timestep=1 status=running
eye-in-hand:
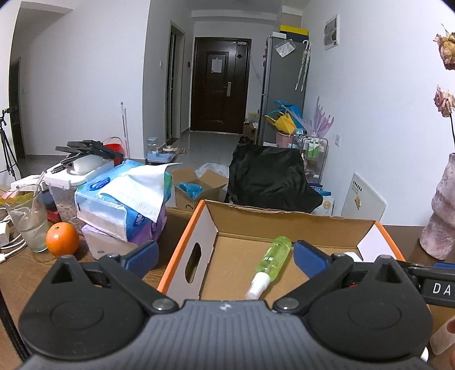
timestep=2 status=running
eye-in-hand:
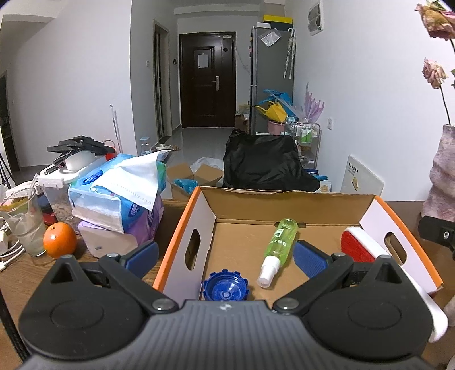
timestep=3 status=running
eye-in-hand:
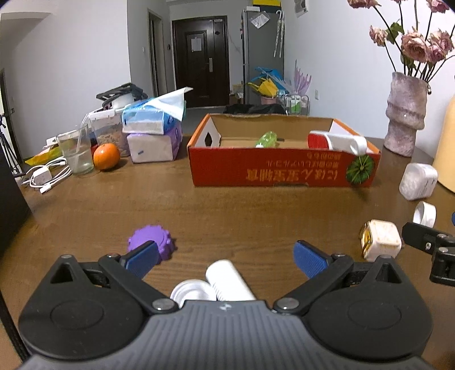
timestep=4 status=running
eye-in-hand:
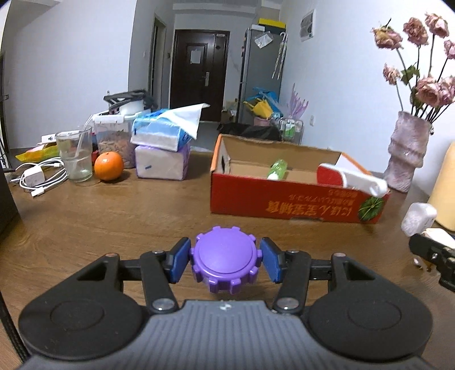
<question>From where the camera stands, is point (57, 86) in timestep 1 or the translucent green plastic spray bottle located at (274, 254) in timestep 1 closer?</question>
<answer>The translucent green plastic spray bottle located at (274, 254) in timestep 1</answer>
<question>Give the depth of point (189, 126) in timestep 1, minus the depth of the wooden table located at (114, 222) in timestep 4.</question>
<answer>14.0 feet</answer>
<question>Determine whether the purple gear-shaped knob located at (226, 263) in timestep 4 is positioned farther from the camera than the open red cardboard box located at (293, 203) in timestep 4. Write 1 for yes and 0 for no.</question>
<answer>0</answer>
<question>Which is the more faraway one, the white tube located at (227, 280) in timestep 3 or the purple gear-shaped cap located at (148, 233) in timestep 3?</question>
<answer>The purple gear-shaped cap</answer>
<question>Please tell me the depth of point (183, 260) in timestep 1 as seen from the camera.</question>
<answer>Around 0.8 feet</answer>
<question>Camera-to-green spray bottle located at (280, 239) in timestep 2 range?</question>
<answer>Around 1.0 feet</answer>
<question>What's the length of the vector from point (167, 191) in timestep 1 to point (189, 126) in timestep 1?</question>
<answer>Around 14.8 feet</answer>
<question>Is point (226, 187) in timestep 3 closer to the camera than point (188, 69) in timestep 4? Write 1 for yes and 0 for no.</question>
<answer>1</answer>
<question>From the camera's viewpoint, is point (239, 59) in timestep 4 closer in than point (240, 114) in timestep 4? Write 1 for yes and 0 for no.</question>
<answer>0</answer>
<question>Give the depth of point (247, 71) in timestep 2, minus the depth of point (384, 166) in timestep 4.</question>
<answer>10.0 feet</answer>
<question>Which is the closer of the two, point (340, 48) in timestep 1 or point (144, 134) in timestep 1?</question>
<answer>Point (340, 48) in timestep 1</answer>
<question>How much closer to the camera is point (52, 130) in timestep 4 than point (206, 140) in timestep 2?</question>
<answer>4.3 feet</answer>
